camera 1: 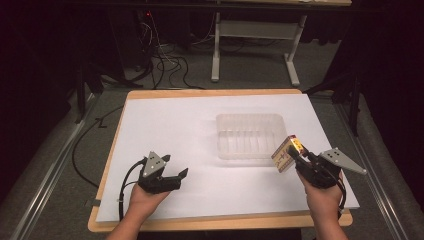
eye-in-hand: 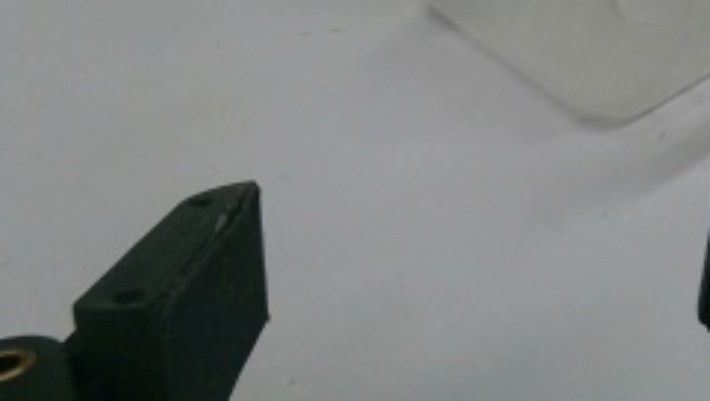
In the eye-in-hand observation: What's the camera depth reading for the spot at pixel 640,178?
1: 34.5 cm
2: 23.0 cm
2
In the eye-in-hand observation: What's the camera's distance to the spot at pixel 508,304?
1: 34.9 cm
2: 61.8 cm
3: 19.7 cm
3
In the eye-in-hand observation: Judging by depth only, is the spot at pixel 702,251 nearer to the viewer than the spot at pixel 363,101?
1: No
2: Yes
2
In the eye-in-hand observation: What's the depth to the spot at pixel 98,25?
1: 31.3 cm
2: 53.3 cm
1
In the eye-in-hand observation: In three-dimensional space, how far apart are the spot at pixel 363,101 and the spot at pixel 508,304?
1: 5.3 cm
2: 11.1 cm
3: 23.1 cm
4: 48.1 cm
2
